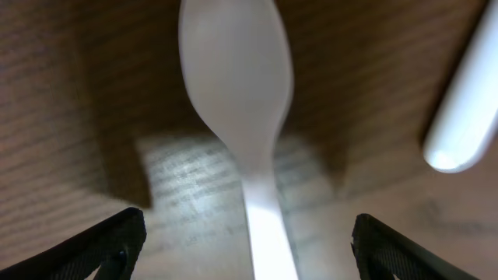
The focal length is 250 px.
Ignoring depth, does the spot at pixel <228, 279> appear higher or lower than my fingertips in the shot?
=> lower
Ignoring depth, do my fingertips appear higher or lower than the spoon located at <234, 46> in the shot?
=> lower
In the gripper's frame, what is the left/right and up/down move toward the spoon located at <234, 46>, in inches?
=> 0.1 to the left; 2.5 up
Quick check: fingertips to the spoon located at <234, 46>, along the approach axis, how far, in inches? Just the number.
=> 0.6
